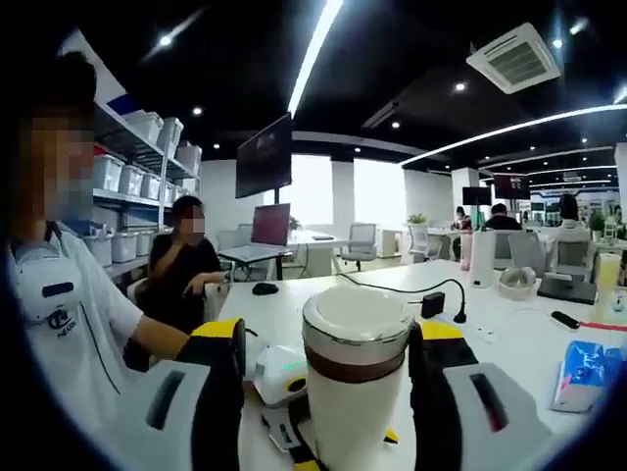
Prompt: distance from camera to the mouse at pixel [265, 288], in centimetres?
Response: 71.7

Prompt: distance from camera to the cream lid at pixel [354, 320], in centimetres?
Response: 9.6

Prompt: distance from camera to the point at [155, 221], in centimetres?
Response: 168.0

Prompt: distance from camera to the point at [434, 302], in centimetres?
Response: 47.2

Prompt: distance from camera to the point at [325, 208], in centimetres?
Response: 503.9

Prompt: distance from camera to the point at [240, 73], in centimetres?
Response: 200.1

